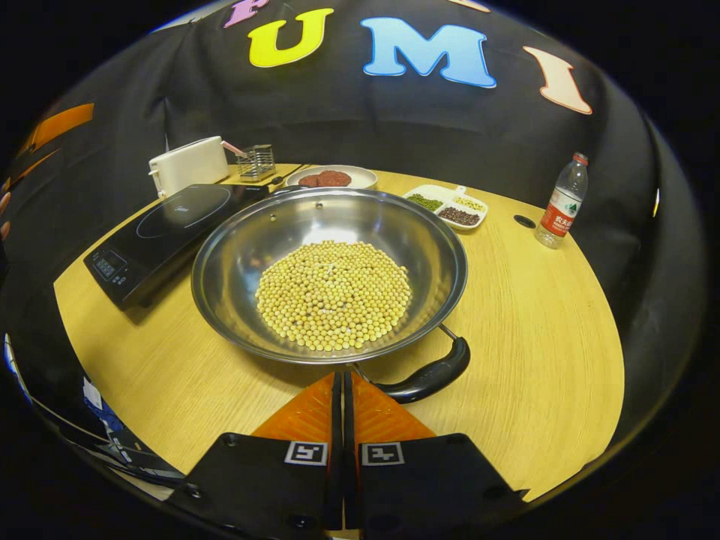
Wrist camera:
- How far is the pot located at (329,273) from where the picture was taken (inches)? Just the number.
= 10.9
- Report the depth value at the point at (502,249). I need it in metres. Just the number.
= 0.357
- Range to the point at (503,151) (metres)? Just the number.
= 0.489
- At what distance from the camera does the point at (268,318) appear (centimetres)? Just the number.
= 22.6
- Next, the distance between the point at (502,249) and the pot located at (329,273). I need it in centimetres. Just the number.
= 29.1
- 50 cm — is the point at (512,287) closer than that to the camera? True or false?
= true
